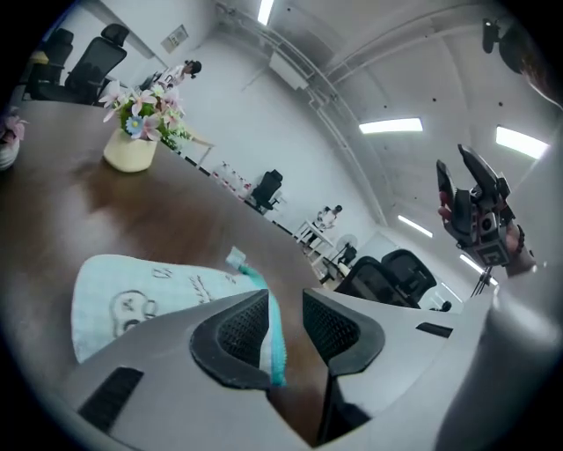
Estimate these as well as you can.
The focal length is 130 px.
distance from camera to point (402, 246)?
roughly 398.6 cm

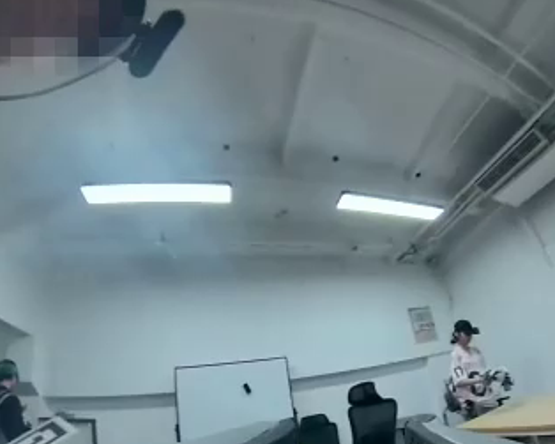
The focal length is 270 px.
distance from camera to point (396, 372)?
roughly 297.5 cm

